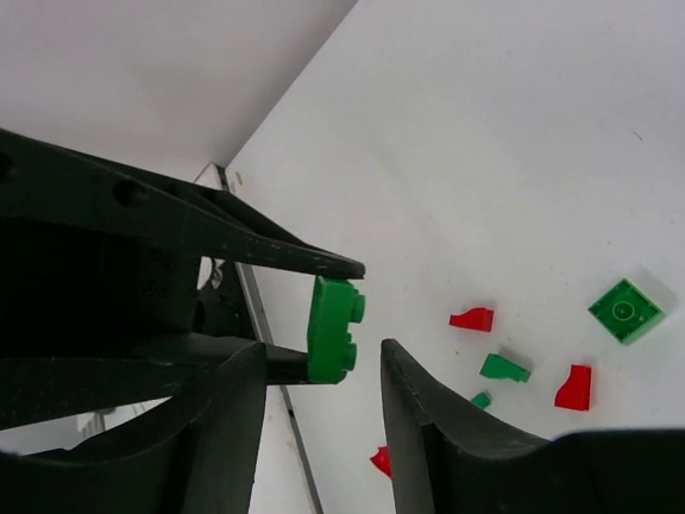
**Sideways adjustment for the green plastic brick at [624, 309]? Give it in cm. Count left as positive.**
-19.5

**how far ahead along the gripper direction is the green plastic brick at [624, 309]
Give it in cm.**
10.6

